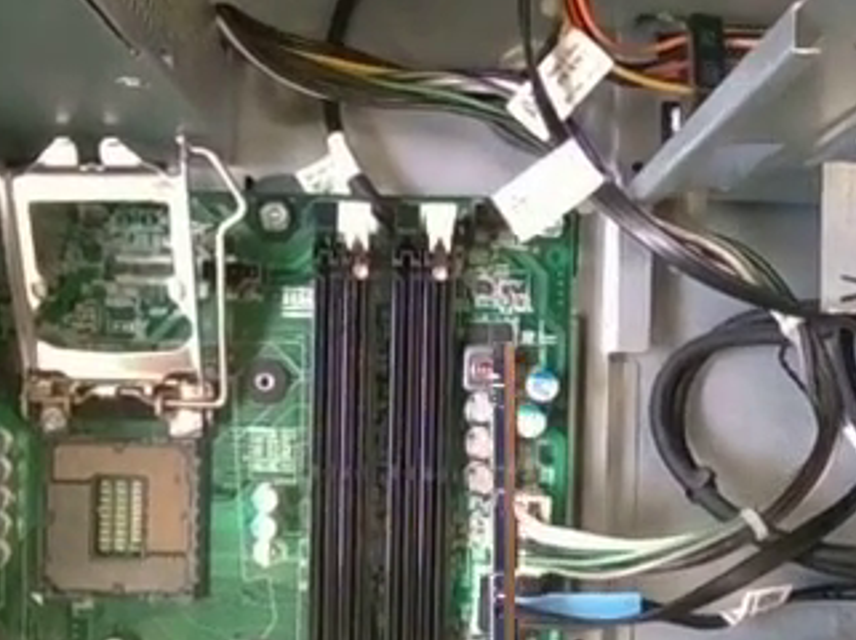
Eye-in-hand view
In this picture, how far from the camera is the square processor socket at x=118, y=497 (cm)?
Close to 27.9 cm.
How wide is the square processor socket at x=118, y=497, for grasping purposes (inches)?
roughly 1.6 in
